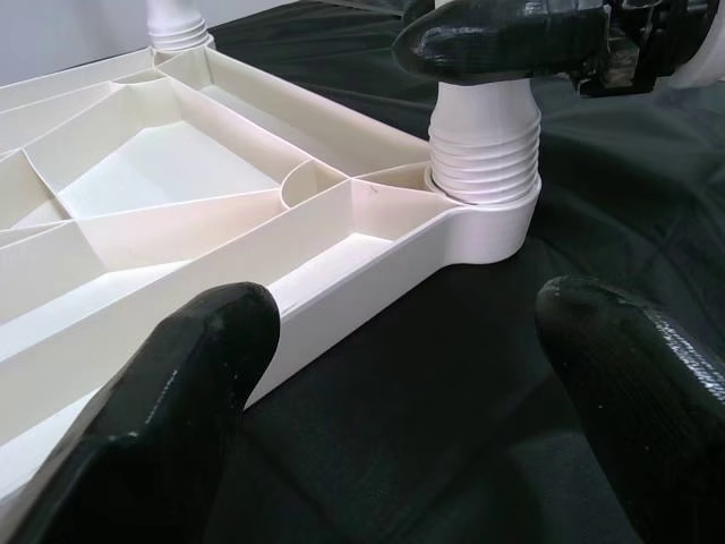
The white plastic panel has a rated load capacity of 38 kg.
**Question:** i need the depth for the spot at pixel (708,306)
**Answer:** 17.5 cm.

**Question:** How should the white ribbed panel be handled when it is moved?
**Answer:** Grip it firmly by its sturdy outer rim and avoid pulling on the thin inner ribs.

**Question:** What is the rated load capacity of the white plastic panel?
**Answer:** 38 kg

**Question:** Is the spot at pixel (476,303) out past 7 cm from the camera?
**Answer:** Yes.

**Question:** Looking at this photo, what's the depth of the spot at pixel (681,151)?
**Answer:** 25.4 cm.

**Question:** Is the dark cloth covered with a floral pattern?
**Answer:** No, the dark cloth is plain.

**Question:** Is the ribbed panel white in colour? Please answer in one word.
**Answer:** Yes

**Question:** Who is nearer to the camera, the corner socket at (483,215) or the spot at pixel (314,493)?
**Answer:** The spot at pixel (314,493).

